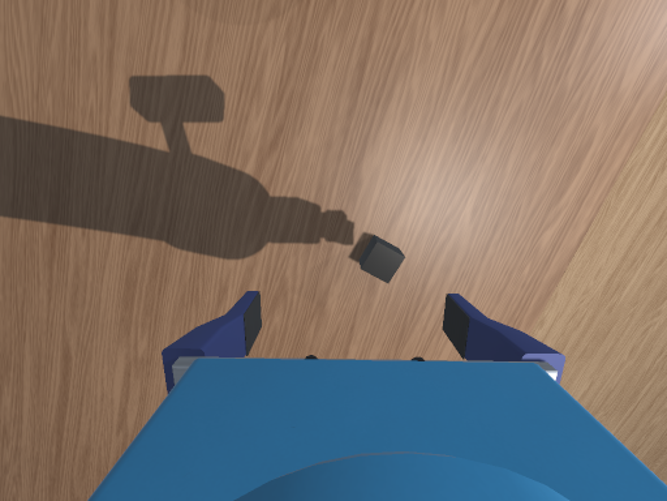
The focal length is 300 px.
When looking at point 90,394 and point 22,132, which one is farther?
point 90,394

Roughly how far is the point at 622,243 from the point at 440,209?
110.4 cm

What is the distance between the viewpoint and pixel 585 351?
109.8 cm

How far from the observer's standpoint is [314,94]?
258 millimetres

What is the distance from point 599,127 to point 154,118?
0.389 meters

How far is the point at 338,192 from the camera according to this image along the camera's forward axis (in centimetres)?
28.0

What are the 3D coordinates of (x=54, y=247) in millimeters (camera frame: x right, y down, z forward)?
(-283, -3, 304)

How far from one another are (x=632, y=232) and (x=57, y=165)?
4.644 feet

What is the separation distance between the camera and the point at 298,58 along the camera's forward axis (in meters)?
0.251

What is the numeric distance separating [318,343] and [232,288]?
0.355ft

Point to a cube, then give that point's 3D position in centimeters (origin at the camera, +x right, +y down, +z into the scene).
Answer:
[381,258], at (4.2, 0.8, 26.6)

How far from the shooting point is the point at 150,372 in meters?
0.341

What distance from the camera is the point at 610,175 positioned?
0.268 metres

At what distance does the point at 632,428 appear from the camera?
3.885 feet

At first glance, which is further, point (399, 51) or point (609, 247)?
point (609, 247)

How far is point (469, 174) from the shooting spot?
0.891 ft

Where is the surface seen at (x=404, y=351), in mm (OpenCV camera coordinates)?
(77, 109, 323)
